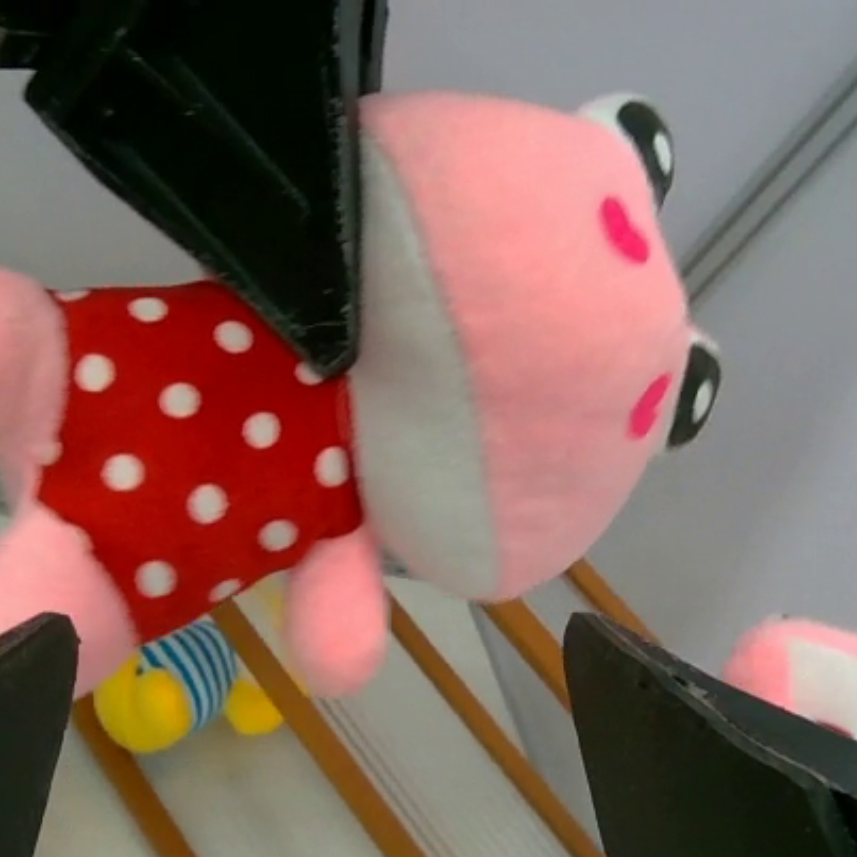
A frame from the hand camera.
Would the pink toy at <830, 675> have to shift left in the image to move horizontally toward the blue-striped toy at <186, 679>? Yes.
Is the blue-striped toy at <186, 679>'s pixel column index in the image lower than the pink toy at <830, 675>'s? Yes.
